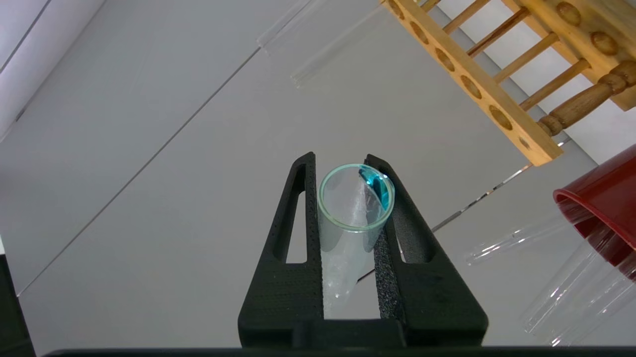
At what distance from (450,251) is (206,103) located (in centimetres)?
46.2

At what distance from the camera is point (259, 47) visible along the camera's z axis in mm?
541

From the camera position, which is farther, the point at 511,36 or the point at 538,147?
the point at 511,36

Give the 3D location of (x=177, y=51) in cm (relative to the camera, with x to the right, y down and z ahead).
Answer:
(-26.2, -23.8, 60.8)

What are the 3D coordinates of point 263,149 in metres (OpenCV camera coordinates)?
(-0.084, -0.043, 0.525)

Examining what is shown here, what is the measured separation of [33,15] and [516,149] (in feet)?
3.061

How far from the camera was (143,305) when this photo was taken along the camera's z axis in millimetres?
602

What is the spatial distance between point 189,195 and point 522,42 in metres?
0.531

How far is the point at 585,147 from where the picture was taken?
35.9 centimetres

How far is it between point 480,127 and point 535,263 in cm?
17.8

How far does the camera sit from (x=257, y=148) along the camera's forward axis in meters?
0.529

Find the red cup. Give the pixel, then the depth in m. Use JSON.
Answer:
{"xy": [606, 198], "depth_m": 0.187}

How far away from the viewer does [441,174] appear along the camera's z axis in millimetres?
423

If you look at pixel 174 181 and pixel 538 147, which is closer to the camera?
pixel 538 147

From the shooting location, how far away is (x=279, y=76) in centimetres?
52.2

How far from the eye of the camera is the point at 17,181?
2.536ft

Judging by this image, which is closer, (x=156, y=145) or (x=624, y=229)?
(x=624, y=229)

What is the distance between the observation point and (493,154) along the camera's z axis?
40.2 cm

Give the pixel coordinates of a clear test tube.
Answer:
(348, 218)
